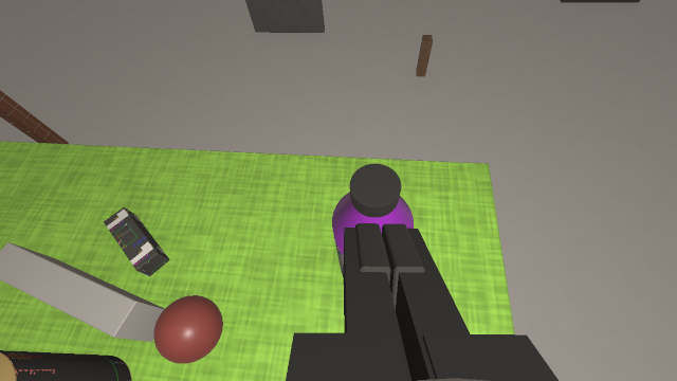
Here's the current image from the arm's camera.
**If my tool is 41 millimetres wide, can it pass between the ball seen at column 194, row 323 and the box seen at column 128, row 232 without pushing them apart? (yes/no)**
Yes.

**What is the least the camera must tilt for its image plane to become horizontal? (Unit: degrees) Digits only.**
29

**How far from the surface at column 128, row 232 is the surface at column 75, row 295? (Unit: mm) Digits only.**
79

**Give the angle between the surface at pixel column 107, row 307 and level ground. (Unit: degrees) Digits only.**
0

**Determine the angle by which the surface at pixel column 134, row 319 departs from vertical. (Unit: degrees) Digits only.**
0

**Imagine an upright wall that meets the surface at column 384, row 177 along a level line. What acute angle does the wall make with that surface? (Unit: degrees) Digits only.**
90

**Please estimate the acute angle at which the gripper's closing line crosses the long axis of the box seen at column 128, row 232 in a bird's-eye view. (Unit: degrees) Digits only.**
44

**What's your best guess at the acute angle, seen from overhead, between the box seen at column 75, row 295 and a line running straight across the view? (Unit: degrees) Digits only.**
21

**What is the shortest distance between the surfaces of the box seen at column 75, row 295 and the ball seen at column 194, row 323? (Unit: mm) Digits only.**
14

